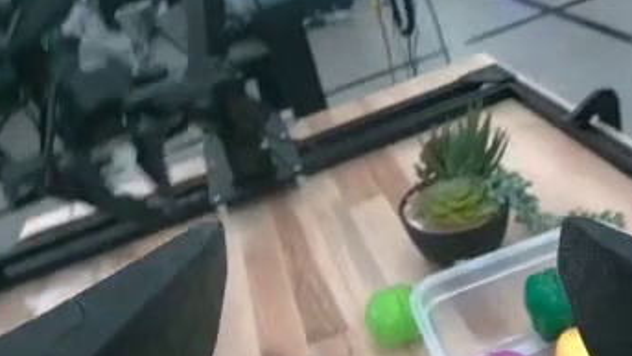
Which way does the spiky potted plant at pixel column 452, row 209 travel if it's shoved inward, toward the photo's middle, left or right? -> left
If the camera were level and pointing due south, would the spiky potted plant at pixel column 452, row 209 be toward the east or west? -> west
